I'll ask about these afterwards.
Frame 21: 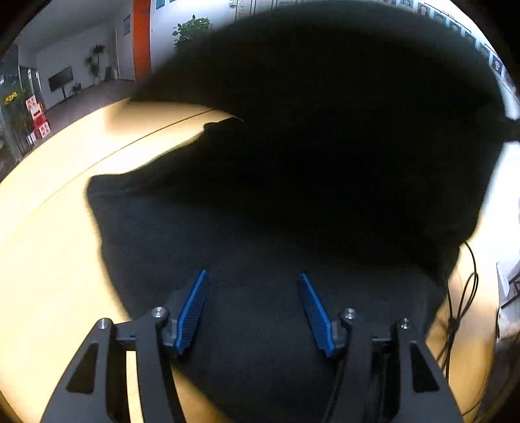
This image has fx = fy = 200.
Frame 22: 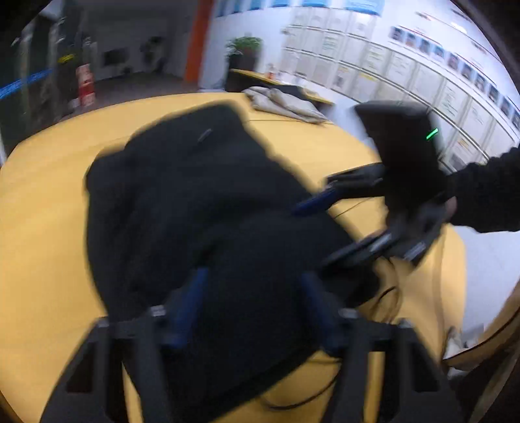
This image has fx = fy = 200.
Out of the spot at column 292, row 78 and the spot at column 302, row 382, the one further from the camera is the spot at column 292, row 78.
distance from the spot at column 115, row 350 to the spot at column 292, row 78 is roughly one hundred nine inches
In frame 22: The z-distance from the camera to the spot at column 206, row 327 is five inches.
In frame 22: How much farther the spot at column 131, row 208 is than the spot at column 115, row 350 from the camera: five inches.
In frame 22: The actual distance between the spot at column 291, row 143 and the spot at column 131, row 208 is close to eighteen inches.
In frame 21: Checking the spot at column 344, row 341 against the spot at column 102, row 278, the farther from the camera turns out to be the spot at column 102, row 278.
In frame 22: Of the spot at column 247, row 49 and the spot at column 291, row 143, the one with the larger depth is the spot at column 247, row 49.
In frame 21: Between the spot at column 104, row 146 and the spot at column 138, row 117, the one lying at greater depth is the spot at column 138, row 117.
